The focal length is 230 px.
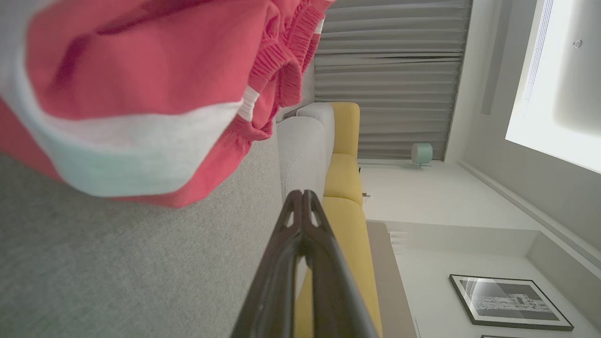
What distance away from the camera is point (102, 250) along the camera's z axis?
4.62 inches

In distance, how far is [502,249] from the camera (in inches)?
72.61

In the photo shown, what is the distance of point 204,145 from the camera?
0.089m

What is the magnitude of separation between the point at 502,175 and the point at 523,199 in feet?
1.169

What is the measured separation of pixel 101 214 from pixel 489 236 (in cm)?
240.7

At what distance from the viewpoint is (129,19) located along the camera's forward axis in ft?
0.246

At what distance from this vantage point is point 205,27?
92 millimetres

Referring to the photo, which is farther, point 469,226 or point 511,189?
point 511,189

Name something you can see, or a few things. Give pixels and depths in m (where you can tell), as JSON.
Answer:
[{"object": "garment", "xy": [140, 70], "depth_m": 0.072}, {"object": "pleated curtain", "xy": [390, 70]}]

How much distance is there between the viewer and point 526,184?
2084 millimetres

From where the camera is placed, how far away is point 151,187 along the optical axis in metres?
0.081

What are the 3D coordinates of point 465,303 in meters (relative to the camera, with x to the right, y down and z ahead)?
(1.067, 0.807, 1.443)

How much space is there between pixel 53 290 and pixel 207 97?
11.0cm

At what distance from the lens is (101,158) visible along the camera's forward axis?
6.8 cm

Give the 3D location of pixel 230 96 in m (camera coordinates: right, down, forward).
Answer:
(-0.029, -0.034, 0.093)

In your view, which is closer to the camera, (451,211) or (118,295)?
(118,295)

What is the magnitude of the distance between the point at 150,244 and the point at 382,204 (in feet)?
7.237
